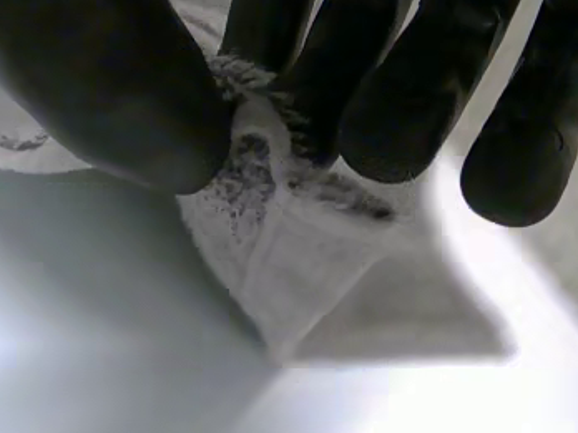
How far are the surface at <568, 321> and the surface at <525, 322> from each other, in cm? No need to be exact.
7 centimeters

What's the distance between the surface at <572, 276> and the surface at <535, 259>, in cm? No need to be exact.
3 centimeters

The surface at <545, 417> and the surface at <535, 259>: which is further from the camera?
the surface at <535, 259>

